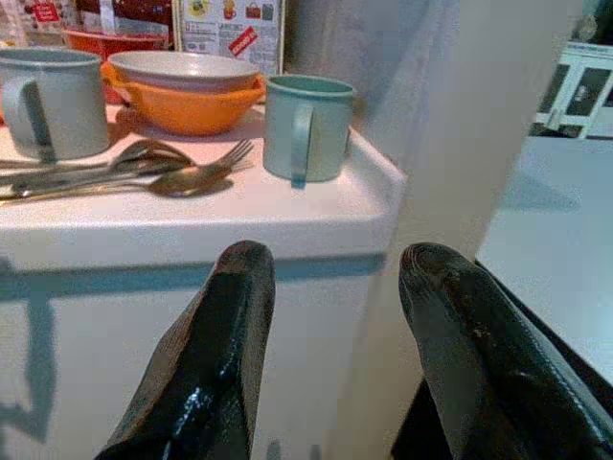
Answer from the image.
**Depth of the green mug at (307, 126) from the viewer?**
~0.31 meters

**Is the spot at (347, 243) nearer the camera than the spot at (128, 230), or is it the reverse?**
the spot at (128, 230)

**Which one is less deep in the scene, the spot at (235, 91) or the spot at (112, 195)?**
the spot at (112, 195)

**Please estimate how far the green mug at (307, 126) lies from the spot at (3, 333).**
~0.28 meters

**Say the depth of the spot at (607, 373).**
~0.31 meters

